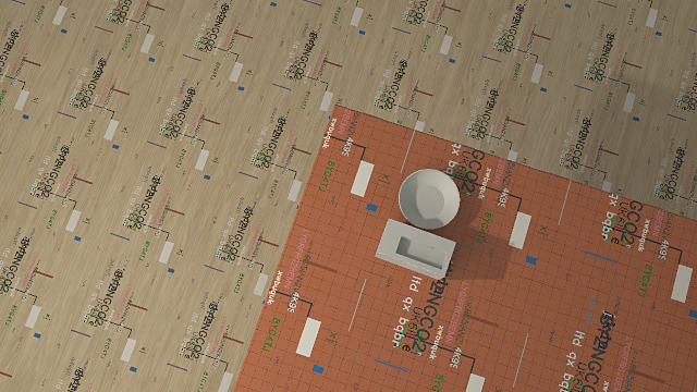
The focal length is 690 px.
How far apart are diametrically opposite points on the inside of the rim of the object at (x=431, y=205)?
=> 10.5 cm
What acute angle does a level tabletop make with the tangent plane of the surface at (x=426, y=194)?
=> 0 degrees
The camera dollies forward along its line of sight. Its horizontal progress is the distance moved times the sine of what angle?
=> 11 degrees
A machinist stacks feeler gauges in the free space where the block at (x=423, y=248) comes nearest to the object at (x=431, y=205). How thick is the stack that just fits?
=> 1.0 cm
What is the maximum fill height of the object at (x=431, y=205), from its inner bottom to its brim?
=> 2.3 cm
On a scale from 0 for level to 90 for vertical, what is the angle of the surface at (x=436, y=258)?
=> 0 degrees
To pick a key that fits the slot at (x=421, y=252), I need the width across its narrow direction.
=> 3.1 cm
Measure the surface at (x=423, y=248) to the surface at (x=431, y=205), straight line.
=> 10.2 cm
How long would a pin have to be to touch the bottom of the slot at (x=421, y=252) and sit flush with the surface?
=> 1.4 cm
